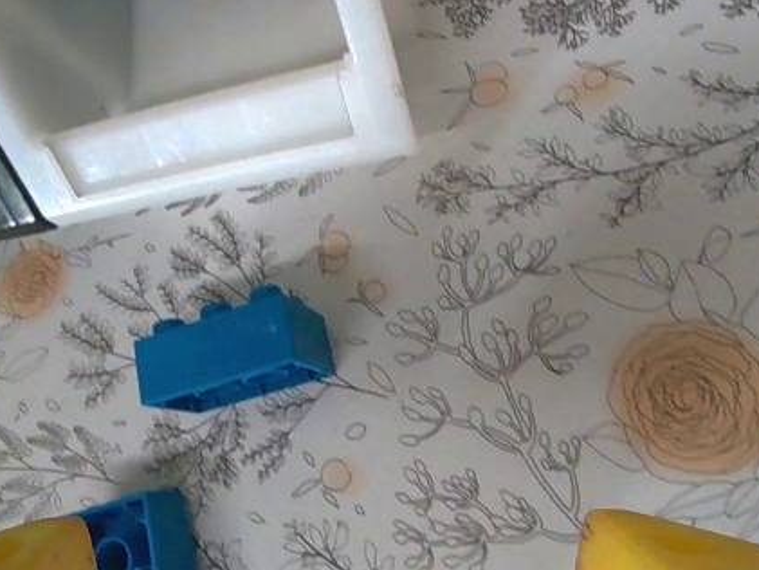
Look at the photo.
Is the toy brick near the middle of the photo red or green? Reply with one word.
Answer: Blue
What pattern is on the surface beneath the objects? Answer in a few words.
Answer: Line-drawn plants and orange flowers
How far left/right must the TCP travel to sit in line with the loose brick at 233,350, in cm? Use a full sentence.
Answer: The lateral offset of the loose brick at 233,350 from the gripper fingertips is 2.6 cm to the left.
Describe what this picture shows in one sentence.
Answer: Two blue toy bricks and a white box-like container sit on a flower-patterned surface, with yellow gripper fingers at the bottom edge.
